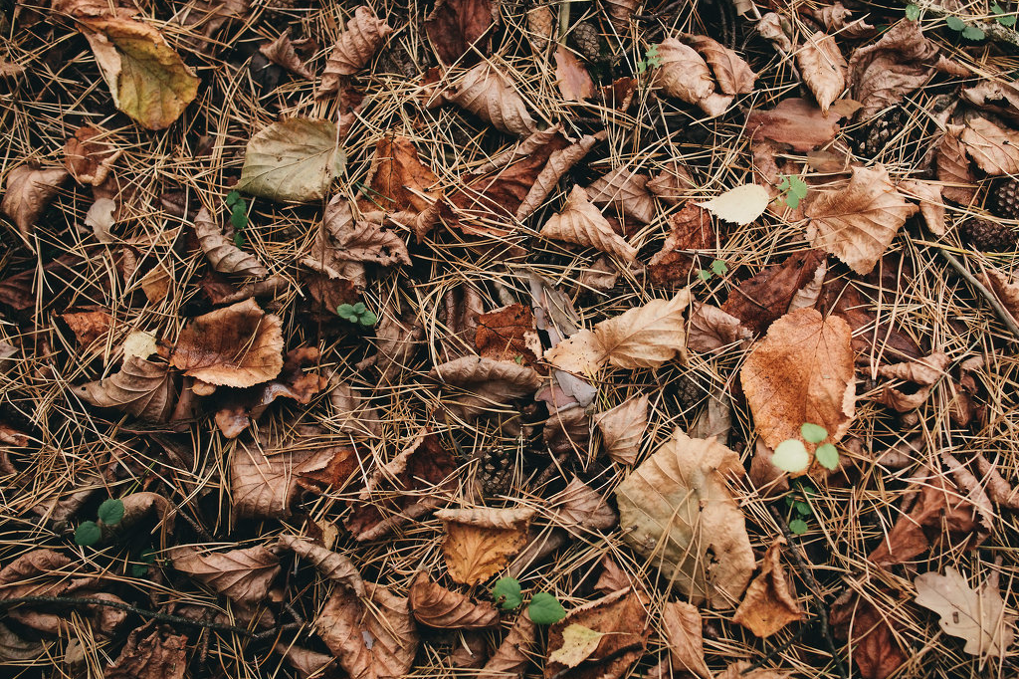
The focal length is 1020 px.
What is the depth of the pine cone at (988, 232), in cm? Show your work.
Endpoints: (961, 229), (1015, 242)
Actual size ~ 3.3 cm
Size in the image = sqrt((1015 - 961)**2 + (242 - 229)**2) = 56 px
Distance = focal length * actual size / size in the image = 1020 * 3.3 / 56 = 60.1 cm
